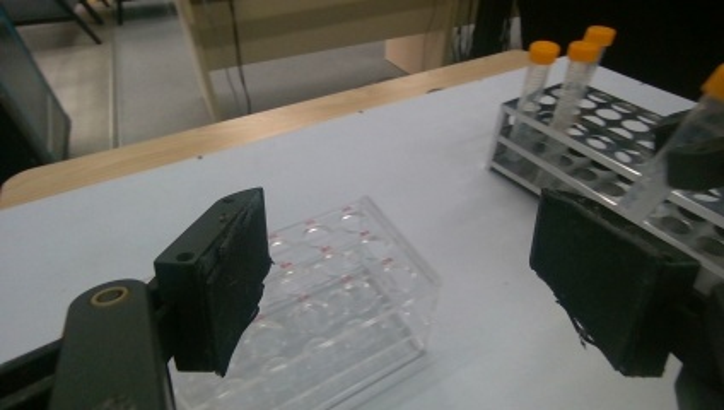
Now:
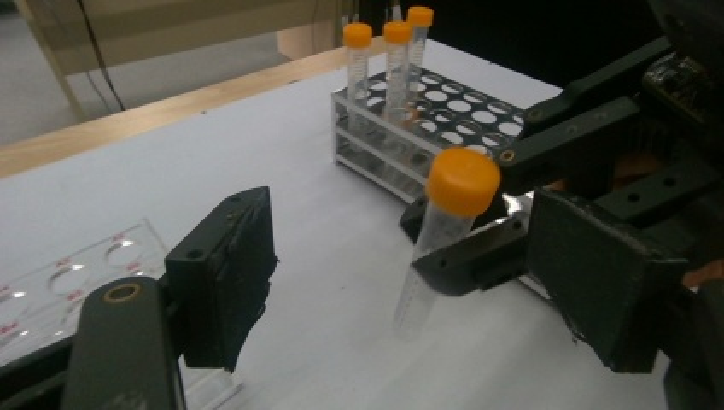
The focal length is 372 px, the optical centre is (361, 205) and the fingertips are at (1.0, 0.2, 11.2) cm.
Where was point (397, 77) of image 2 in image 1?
[572, 94]
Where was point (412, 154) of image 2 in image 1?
[577, 167]
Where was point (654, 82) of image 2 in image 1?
out of view
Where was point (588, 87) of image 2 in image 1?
out of view
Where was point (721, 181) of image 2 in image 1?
out of view
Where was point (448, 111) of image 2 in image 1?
[622, 130]
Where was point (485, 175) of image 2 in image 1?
out of view
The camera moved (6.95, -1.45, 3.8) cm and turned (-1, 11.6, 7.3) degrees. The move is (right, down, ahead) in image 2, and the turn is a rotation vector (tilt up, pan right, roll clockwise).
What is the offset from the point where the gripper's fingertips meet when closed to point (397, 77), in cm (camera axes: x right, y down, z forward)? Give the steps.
In image 1: (572, 94)
Lens distortion: small
Without the rotation = (572, 94) rotated by (1, -11.6, -7.3) degrees = (468, 77)
Shift in x = 468 - 397 = 71 px
Pixels from centre = 468 - 361 = 107 px
Depth = (focal length × move right - pixels from centre × move ahead) / shift = (372 × 6.95 - 107 × 3.8) / 71 = (2585.4 - 406.6) / 71 = 2178.8 / 71 = 30.7 cm
Right of the camera = (x - centre x) × depth / focal length = (397 - 361) × 30.7 / 372 = 3.0 cm
Down from the camera = (y - centre y) × depth / focal length = (77 - 205) × 30.7 / 372 = -10.6 cm
Offset = (right, down, depth) - fingertips = (3.0, -10.6, 30.7) - (1.0, 0.2, 11.2) = (2.0, -10.8, 19.5) cm
Would the fingertips close on that exact spot? no
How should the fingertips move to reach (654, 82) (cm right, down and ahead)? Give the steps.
In image 1: out of view, so can't triangulate
Depth ≈ 12.4 cm
Right of the camera = (x - centre x) × depth / focal length = (654 - 361) × 12.4 / 372 = 9.8 cm
Down from the camera = (y - centre y) × depth / focal length = (82 - 205) × 12.4 / 372 = -4.1 cm
Offset = (right, down, depth) - fingertips = (9.8, -4.1, 12.4) - (1.0, 0.2, 11.2) = (8.8, -4.3, 1.2) cm
Would the fingertips close on that exact spot? no
